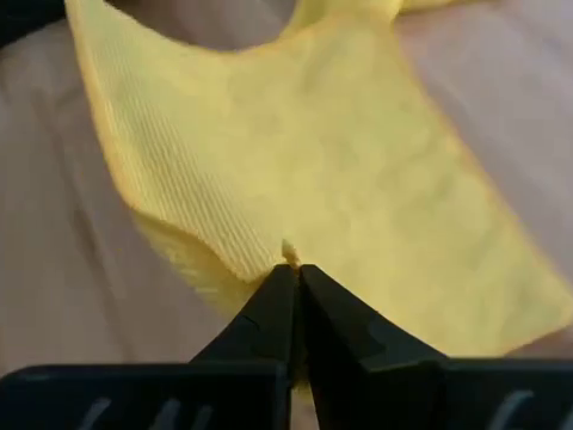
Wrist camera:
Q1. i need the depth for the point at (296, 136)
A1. Estimated at 29.7 cm.

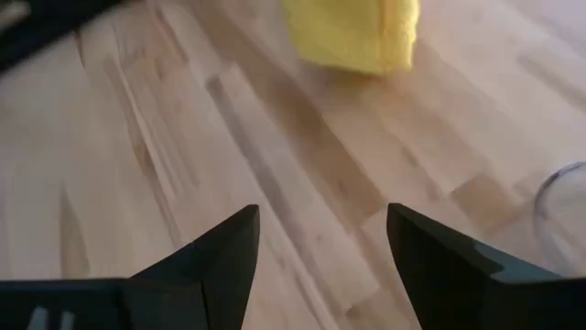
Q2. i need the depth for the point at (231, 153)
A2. Estimated at 30.1 cm.

